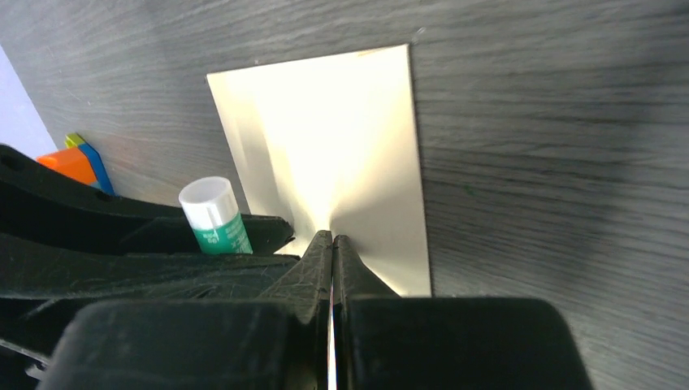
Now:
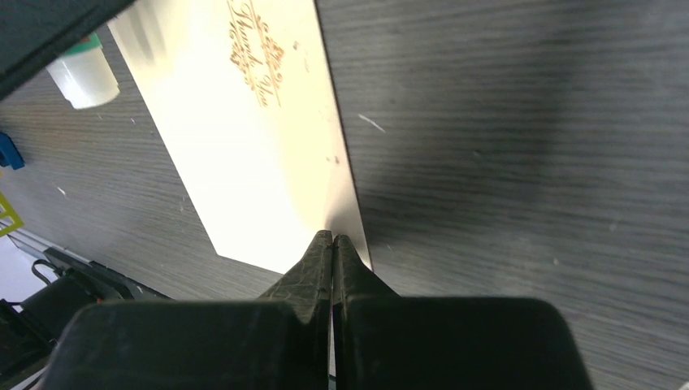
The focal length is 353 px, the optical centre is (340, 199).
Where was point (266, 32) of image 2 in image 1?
hidden
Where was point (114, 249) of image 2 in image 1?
hidden
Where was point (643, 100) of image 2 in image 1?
out of view
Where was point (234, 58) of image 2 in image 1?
hidden
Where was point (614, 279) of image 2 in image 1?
out of view
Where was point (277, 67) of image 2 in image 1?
hidden
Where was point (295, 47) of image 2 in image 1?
hidden
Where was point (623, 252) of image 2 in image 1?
out of view
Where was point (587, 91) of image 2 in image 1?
out of view
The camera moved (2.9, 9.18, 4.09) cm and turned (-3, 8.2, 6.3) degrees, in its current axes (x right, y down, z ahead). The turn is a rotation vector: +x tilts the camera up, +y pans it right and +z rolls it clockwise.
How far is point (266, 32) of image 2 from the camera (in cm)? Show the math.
Same point in image 1: hidden, so can't triangulate
Estimated depth ≈ 11.2 cm
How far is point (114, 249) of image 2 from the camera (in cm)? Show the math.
Same point in image 1: hidden, so can't triangulate
Estimated depth ≈ 32.7 cm
